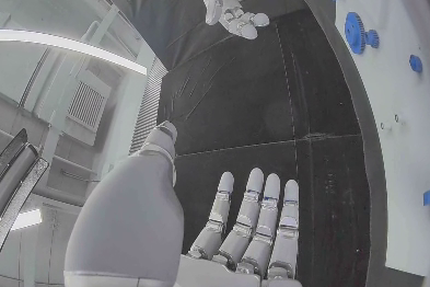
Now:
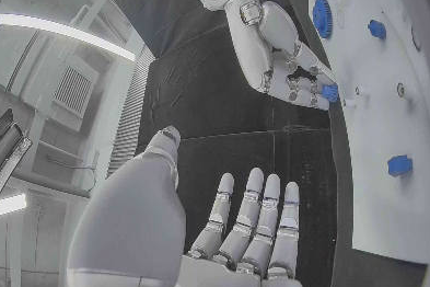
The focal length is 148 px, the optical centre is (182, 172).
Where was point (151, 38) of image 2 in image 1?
[163, 51]
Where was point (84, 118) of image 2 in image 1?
[98, 133]
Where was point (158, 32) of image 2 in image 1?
[169, 44]
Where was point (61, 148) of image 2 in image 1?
[75, 162]
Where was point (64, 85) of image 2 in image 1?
[76, 101]
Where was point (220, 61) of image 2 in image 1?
[235, 71]
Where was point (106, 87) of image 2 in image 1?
[119, 101]
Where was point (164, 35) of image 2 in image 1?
[176, 47]
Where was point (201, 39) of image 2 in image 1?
[214, 50]
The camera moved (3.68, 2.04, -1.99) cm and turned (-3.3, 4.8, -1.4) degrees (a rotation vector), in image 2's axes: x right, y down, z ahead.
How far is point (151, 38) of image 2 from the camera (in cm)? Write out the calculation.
Same point in image 1: (163, 51)
Lens distortion: too large to triangulate
Depth by eye ≈ 120.3 cm
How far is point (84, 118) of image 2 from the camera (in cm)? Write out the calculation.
Same point in image 1: (98, 133)
Lens distortion: too large to triangulate
Depth by eye ≈ 196.7 cm
